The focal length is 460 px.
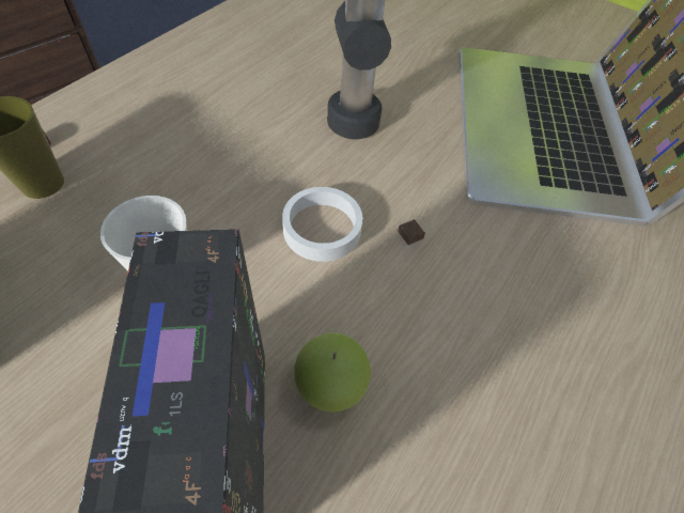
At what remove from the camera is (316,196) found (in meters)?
0.554

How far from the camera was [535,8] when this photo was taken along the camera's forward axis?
2.875ft

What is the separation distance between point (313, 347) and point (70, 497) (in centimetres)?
23.1

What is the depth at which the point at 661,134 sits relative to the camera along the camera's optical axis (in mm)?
585

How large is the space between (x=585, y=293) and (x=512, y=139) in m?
0.241

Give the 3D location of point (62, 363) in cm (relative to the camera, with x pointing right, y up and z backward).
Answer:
(-26.6, -10.2, -43.8)

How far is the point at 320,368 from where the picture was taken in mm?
387

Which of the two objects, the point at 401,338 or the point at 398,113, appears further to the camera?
the point at 398,113

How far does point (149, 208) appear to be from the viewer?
46.5cm

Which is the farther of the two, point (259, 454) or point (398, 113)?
point (398, 113)

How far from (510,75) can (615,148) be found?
0.196m

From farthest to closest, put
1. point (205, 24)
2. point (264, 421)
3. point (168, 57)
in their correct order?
point (205, 24)
point (168, 57)
point (264, 421)

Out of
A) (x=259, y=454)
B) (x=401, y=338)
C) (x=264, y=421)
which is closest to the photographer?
(x=259, y=454)

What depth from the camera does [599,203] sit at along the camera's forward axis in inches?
22.90

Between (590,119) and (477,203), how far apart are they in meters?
0.256

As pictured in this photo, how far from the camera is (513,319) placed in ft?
1.623

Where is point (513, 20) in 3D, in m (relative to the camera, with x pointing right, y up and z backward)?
(0.315, 0.432, -0.845)

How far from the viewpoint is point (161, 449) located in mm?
211

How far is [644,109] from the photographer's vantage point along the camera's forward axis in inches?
24.54

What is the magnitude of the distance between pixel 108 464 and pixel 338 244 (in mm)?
334

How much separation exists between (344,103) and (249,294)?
14.52 inches

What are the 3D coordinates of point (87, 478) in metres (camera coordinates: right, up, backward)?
(-0.112, -0.098, -0.203)

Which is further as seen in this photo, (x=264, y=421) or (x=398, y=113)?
(x=398, y=113)
